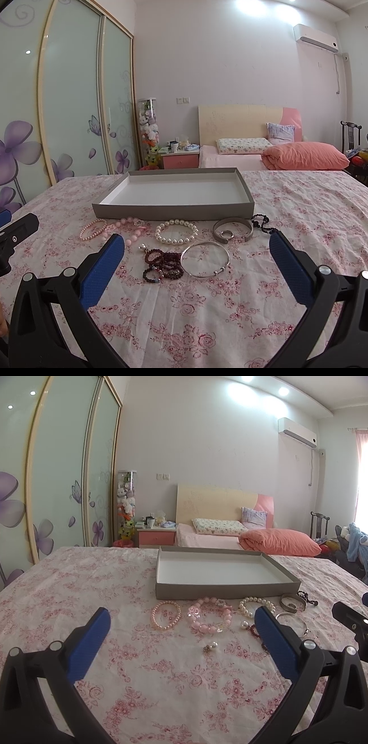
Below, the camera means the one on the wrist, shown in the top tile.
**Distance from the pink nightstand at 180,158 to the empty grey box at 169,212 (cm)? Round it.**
182

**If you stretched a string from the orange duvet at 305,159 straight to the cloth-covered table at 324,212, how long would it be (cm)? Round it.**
99

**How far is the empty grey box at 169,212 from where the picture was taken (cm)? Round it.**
31

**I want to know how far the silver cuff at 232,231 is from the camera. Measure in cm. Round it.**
28

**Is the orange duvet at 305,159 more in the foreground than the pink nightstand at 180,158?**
Yep.

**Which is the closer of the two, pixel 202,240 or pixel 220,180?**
pixel 202,240

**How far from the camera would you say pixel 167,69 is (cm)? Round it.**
200

